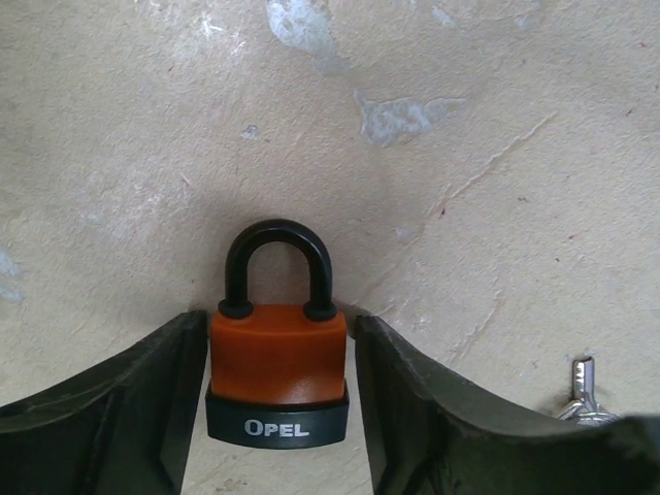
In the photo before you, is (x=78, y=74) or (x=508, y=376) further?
(x=508, y=376)

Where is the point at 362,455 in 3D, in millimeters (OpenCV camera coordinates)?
(7, 42, 91)

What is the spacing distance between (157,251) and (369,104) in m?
0.079

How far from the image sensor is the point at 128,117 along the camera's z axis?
12.2 cm

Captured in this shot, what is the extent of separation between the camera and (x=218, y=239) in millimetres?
138

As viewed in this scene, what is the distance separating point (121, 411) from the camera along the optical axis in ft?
0.224

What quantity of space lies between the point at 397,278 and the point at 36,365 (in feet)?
0.431

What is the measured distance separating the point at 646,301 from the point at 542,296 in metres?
0.036

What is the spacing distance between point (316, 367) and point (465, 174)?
73 mm

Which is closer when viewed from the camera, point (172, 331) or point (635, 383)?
point (172, 331)

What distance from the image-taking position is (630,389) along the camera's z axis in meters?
0.170

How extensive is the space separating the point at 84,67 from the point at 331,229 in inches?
3.27

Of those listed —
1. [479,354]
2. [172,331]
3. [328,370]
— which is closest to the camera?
[172,331]

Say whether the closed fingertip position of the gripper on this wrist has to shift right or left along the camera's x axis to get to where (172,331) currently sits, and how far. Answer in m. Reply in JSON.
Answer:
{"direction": "left", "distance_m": 0.025}

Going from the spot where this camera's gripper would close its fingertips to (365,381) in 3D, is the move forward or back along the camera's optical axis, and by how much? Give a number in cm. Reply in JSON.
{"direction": "back", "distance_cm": 5.9}

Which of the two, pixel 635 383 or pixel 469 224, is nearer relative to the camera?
pixel 469 224

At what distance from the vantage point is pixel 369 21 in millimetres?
117

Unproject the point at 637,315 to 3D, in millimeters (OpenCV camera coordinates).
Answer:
(105, 23, 157)

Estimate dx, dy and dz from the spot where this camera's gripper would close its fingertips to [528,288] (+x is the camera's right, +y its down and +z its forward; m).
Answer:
(0.082, -0.012, 0.003)

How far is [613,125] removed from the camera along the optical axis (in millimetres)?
132

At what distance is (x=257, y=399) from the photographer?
0.441 ft

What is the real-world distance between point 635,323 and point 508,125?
0.087 metres

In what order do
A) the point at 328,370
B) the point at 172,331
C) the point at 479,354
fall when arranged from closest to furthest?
the point at 172,331, the point at 328,370, the point at 479,354

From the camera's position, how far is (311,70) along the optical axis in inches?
4.74

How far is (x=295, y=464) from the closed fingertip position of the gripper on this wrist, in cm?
6.8

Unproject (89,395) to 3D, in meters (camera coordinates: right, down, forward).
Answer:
(-0.043, 0.026, 0.076)

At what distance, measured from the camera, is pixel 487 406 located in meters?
0.076
